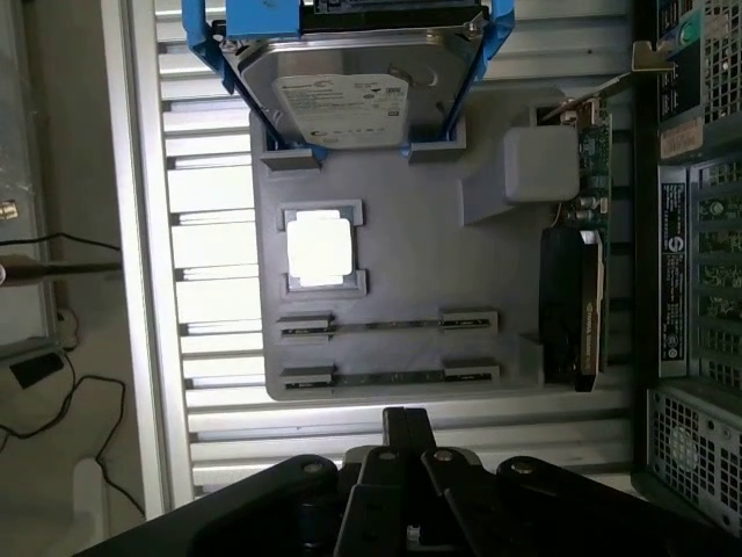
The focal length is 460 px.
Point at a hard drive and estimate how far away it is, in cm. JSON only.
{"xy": [349, 98], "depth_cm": 21.8}
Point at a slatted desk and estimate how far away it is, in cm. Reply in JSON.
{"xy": [222, 232], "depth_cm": 32.4}
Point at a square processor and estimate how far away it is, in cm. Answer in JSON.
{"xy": [319, 248], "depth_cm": 30.3}
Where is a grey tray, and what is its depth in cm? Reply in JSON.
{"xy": [406, 267], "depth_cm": 31.6}
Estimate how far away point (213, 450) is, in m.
0.334
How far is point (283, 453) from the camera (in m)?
0.333
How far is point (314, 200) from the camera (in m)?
0.314
